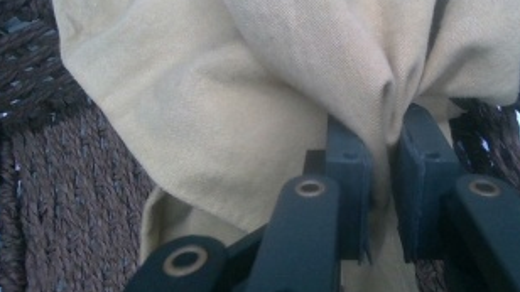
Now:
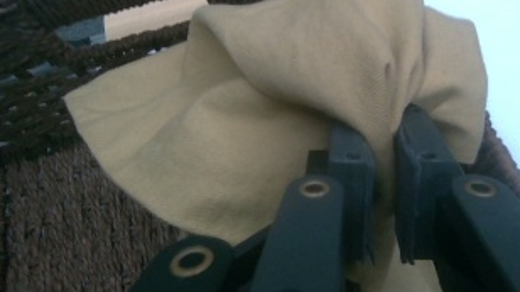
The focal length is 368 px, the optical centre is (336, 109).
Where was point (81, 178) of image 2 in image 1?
[91, 150]
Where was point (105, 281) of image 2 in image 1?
[126, 267]
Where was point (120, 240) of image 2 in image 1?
[139, 222]
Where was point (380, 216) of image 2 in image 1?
moved
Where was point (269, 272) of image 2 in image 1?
on the gripper
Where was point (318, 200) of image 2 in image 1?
on the gripper
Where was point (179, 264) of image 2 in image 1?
on the gripper
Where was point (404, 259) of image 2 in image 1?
on the gripper
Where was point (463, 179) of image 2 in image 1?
on the gripper
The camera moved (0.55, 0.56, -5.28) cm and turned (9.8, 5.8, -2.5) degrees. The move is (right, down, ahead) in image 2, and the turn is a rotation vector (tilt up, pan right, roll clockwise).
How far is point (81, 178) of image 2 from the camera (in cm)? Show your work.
Match in image 1: (91, 150)
Lens distortion: small
With the camera's turn undone = (91, 150) rotated by (-9.8, -5.8, 2.5) degrees = (20, 209)
Disparity in x = 20 − 81 = -61 px
Pixels from centre = 20 − 336 = -316 px
Depth = (focal length × move right − pixels from centre × move ahead) ÷ disparity = (368 × 0.55 − (-316) × (-5.28)) ÷ (-61) = (202.4 − 1668.48) ÷ (-61) = -1466.08 ÷ (-61) = 24.0 cm
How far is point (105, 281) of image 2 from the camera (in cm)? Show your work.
Match in image 1: (126, 267)
Lens distortion: small
With the camera's turn undone = (126, 267) rotated by (-9.8, -5.8, 2.5) degrees = (39, 351)
Disparity in y = 351 − 281 = 70 px
Pixels from centre = 351 − 109 = 242 px
Depth = (focal length × move down − pixels from centre × move ahead) ÷ disparity = (368 × 0.56 − 242 × (-5.28)) ÷ 70 = (206.08 − (-1277.76)) ÷ 70 = 1483.84 ÷ 70 = 21.2 cm
